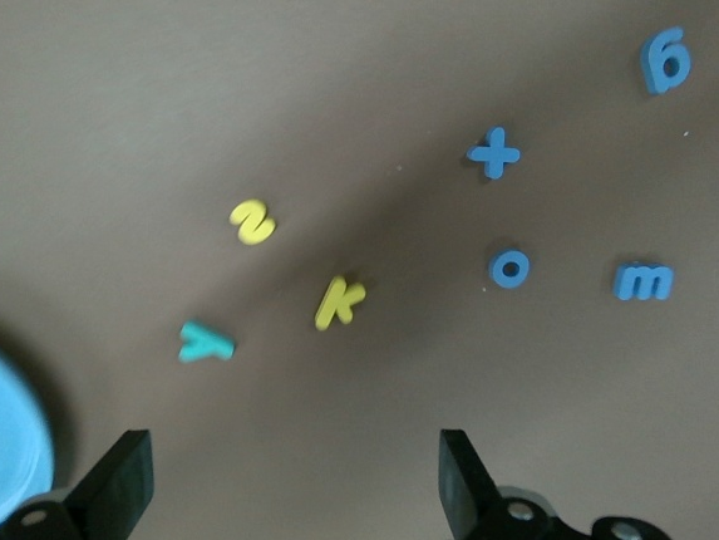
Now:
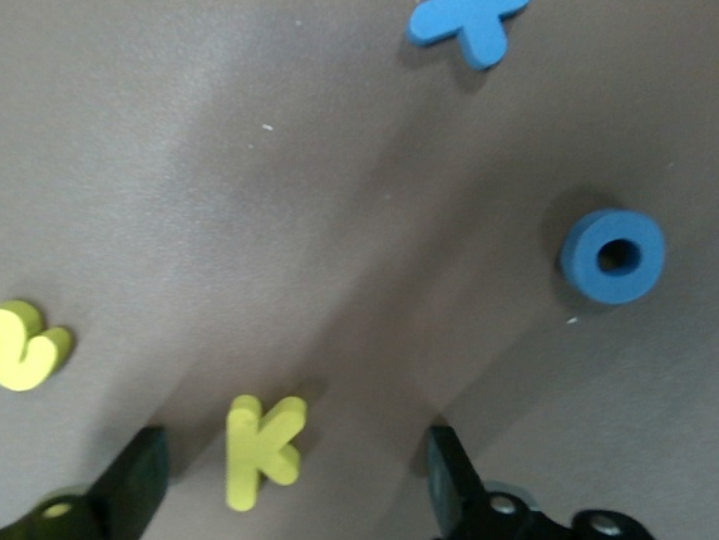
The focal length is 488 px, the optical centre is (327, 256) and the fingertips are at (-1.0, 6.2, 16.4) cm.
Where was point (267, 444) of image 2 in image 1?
[345, 301]
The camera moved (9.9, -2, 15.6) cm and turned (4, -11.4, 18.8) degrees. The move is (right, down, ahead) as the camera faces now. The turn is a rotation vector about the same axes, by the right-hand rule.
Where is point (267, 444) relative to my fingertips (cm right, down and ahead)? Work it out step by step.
Same point in image 1: (345, 301)
Lens distortion: small
Corrected for the turn = (345, 301) rotated by (-4, 11.4, -18.8) degrees = (463, 312)
Parallax in x = 463 − 267 = 196 px
Pixels from centre = 463 − 327 = 136 px
Depth = (focal length × move right − pixels from centre × move ahead) ÷ parallax = (488 × 9.9 − 136 × 15.6) ÷ 196 = (4831.2 − 2121.6) ÷ 196 = 2709.6 ÷ 196 = 13.8 cm
Right of the camera = (x − centre x) × depth ÷ focal length = (267 − 327) × 13.8 ÷ 488 = -1.7 cm
Down from the camera = (y − centre y) × depth ÷ focal length = (444 − 256) × 13.8 ÷ 488 = 5.3 cm
Offset = (right, down, depth) − fingertips = (-1.7, 5.3, 13.8) − (-1.0, 6.2, 16.4) = (-0.7, -0.9, -2.6) cm
Would the fingertips close on that exact spot? maybe
